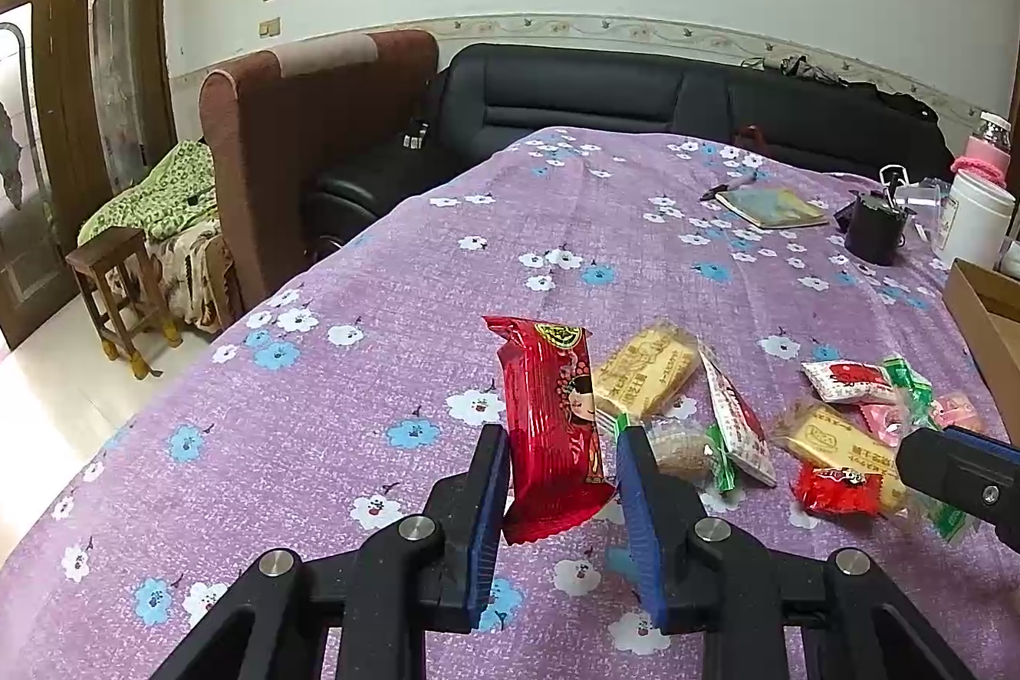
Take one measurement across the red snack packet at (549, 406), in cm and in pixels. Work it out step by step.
True size ≈ 5.6 cm
Opposite edges: (542, 323), (561, 531)
Size in pixels = √((561 - 542)² + (531 - 323)²) = 209 px
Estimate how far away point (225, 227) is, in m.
1.083
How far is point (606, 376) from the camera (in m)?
0.227
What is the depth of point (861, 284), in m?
0.334
